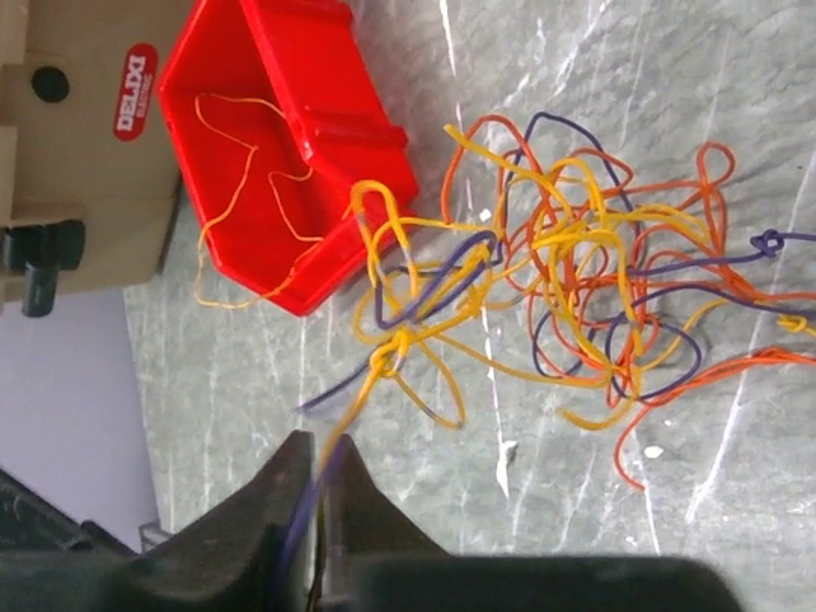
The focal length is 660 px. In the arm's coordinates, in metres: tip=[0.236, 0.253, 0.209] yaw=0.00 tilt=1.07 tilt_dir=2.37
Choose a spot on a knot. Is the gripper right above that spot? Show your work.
Knot: at (766, 242)
Going straight down, the gripper lands at: (715, 344)
Gap right in the image ≈ 0.015 m
Gap up in the image ≈ 0.041 m
Image right, in the arm's axes = (cos(yaw), sin(yaw)) = (cos(0.00), sin(0.00)) = (1.000, 0.000)
Image up, in the arm's axes = (-sin(yaw), cos(yaw)) = (0.000, 1.000)
Move = gap right × image right + gap up × image up = 0.015 × (1.000, 0.000) + 0.041 × (0.000, 1.000) = (0.015, 0.041) m
Goal = tip + move = (0.236, 0.253) + (0.015, 0.041) = (0.251, 0.294) m
Length of the move = √(0.015² + 0.041²) = 0.044 m
Lined up (within 0.02 m)? 0.044 ≥ 0.02, so no
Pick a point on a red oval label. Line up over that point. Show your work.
Red oval label: at (142, 56)
Going straight down, the gripper lands at: (715, 344)
Gap right in the image ≈ -0.377 m
Gap up in the image ≈ 0.166 m
Image right, in the arm's axes = (cos(yaw), sin(yaw)) = (cos(0.00), sin(0.00)) = (1.000, 0.000)
Image up, in the arm's axes = (-sin(yaw), cos(yaw)) = (0.000, 1.000)
Move = gap right × image right + gap up × image up = -0.377 × (1.000, 0.000) + 0.166 × (0.000, 1.000) = (-0.377, 0.166) m
Goal = tip + move = (0.236, 0.253) + (-0.377, 0.166) = (-0.141, 0.419) m
Length of the move = √((-0.377)² + 0.166²) = 0.412 m
Lined up before moving (within 0.02 m)? 0.412 ≥ 0.02, so no
